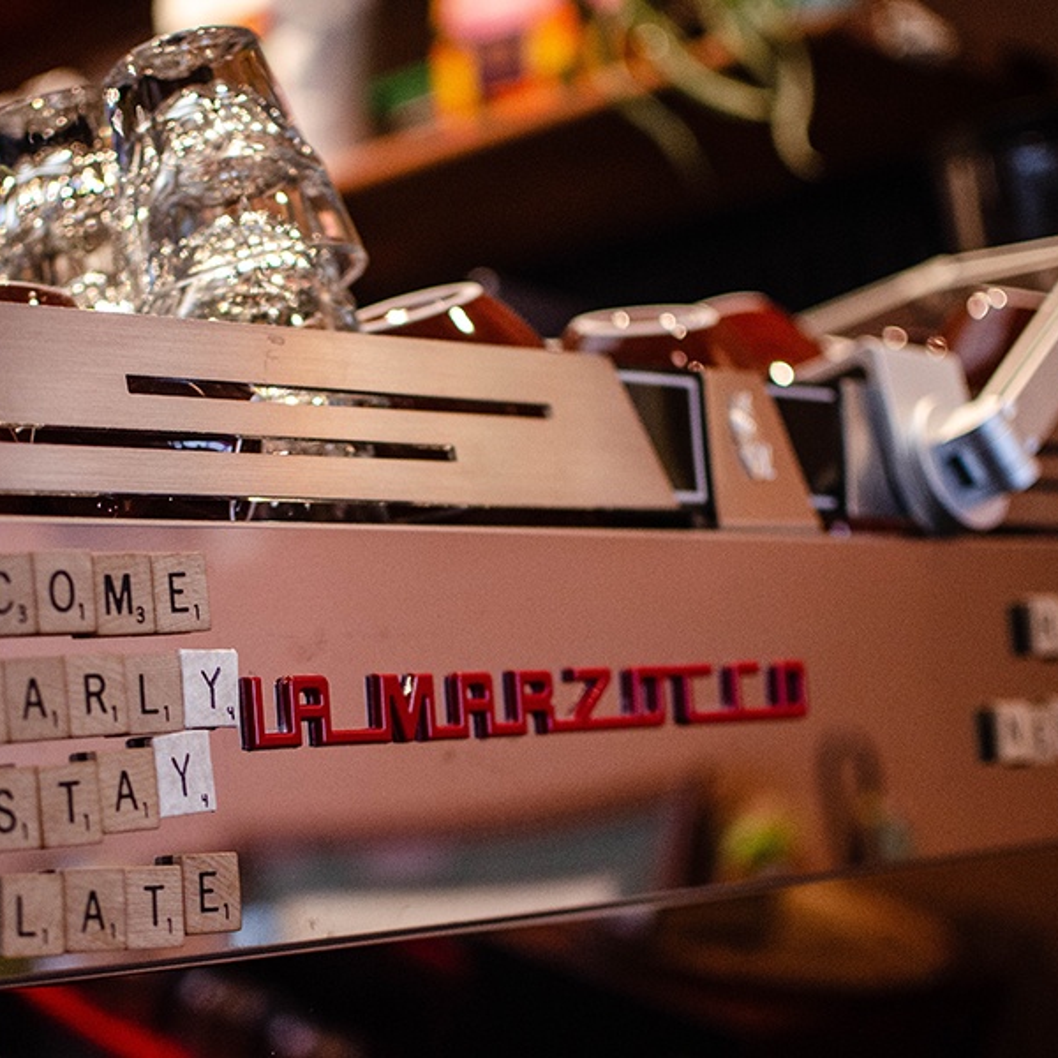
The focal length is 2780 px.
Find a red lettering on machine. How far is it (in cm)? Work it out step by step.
Location: (519, 702)
Edges: (238, 718), (804, 686)
Size in pixels = √((804 − 238)² + (718 − 686)²) = 567 px
Actual size ≈ 17.0 cm
Depth = focal length × actual size / size in pixels = 2780 × 17.0 / 567 = 83.4 cm
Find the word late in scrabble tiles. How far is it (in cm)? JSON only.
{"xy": [110, 908], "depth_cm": 72.9}
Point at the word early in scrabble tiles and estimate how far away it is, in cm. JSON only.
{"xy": [80, 697], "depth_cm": 73.1}
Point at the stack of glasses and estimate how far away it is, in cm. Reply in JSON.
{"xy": [138, 196], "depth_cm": 87.5}
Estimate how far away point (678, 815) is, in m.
0.872
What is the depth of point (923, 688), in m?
0.970
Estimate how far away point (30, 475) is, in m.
0.738
